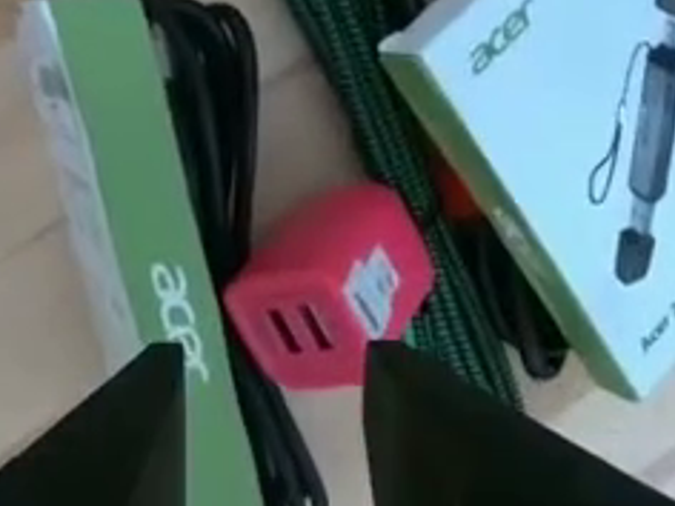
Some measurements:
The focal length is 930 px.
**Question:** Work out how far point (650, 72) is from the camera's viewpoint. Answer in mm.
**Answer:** 229mm.

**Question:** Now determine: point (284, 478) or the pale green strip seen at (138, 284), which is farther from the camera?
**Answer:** Point (284, 478).

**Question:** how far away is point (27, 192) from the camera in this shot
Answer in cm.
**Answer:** 22.7cm.

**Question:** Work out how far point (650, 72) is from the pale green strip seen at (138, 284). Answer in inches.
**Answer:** 5.5in.

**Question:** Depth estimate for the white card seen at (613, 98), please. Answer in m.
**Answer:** 0.225m.

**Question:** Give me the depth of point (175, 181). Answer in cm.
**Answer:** 15.2cm.

